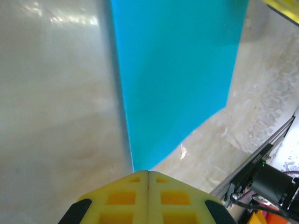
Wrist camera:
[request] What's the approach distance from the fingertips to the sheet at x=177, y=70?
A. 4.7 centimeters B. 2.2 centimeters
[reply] B
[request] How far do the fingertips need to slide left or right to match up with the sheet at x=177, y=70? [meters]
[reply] Right: 0.015 meters
